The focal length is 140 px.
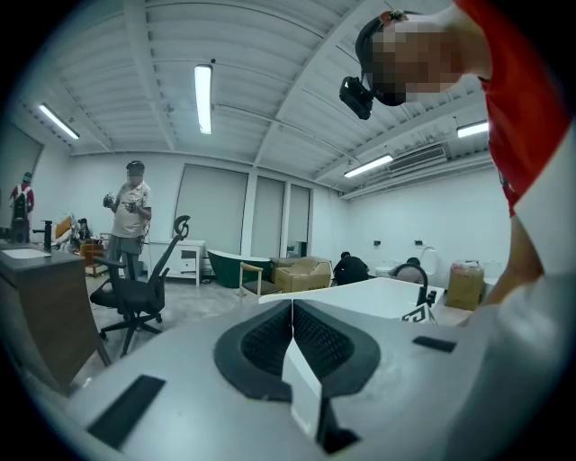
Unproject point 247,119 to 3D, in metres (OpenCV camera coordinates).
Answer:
(-0.607, -1.608, 1.608)

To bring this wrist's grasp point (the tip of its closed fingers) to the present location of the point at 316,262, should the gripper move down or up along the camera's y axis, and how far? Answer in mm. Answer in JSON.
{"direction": "down", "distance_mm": 416}

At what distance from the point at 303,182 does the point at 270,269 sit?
219.6 cm

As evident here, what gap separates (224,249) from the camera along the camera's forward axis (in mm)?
2557

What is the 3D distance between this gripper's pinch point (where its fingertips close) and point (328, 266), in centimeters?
197.6

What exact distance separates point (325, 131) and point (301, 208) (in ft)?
5.90

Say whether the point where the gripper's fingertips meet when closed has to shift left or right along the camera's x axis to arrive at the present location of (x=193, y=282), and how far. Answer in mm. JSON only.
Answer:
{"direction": "left", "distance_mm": 1596}

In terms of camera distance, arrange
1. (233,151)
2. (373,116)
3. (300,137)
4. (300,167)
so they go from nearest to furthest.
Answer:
(373,116)
(300,137)
(233,151)
(300,167)

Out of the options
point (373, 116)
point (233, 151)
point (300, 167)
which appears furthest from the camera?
point (300, 167)

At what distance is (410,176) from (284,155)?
2.47m

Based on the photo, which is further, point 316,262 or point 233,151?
point 233,151

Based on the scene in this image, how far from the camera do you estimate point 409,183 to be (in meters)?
2.19

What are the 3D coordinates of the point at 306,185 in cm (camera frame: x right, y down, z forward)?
(43.6, -109.0, 326.3)

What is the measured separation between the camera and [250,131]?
1874 millimetres

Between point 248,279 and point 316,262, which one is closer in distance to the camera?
point 316,262

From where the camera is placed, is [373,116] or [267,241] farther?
[267,241]

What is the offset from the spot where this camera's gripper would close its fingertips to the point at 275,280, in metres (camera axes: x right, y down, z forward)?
(-0.211, 0.739, 1.927)

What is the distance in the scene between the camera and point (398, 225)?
2.45 m

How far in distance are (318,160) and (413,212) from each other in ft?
7.31

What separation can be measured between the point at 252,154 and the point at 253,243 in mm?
1848

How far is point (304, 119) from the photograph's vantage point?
1.58 meters

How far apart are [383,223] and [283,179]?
253.5 centimetres

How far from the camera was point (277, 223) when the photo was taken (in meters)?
3.02

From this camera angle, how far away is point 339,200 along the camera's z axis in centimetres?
365.4

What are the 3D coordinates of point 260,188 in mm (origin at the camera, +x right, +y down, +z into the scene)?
(-623, -906, 2881)

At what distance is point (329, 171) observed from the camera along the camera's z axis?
104.02 inches

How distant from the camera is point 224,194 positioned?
2.58 m
